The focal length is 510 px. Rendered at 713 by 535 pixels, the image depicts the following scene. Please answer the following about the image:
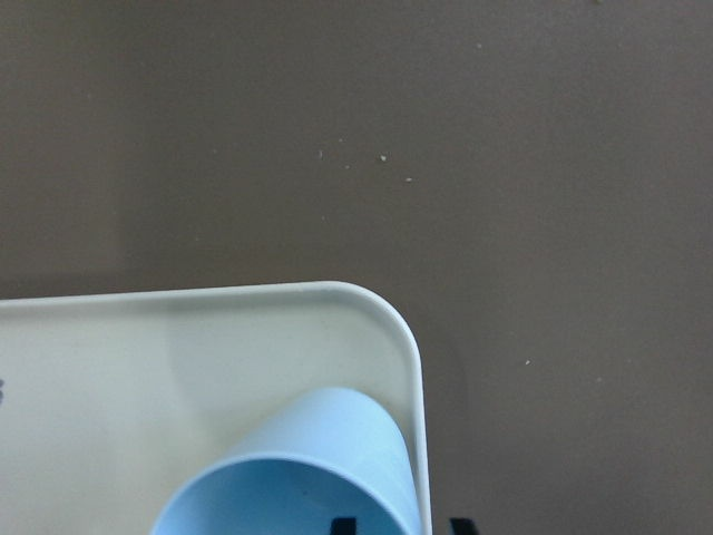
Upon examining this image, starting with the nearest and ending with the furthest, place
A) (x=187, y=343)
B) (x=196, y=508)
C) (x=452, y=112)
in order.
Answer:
(x=196, y=508), (x=452, y=112), (x=187, y=343)

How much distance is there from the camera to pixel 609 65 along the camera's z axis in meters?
0.193

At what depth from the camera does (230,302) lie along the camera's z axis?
8.66 inches

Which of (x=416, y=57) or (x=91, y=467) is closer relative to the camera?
(x=416, y=57)

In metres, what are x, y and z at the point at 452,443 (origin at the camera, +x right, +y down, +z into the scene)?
(0.040, 0.074, 0.214)

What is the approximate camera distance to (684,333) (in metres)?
0.198

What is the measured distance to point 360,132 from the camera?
8.21 inches

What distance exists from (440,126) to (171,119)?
0.114 metres

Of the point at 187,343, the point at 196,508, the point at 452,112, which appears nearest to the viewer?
the point at 196,508

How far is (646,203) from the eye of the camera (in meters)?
0.195

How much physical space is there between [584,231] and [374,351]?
9.5 centimetres

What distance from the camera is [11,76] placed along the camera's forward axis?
0.747 ft

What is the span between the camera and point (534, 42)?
19.6cm

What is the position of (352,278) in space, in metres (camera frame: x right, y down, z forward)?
(-0.002, 0.005, 0.214)

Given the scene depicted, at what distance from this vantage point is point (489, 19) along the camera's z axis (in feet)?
0.648

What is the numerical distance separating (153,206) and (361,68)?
10.7 centimetres

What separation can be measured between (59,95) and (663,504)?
305 mm

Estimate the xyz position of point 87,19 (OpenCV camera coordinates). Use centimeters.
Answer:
(-11.6, -10.6, 22.1)

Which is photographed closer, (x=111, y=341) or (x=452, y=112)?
(x=452, y=112)

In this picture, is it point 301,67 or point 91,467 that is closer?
point 301,67

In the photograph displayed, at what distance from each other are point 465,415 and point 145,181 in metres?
0.169

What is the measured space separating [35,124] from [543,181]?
0.219 meters

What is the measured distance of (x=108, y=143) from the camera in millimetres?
225
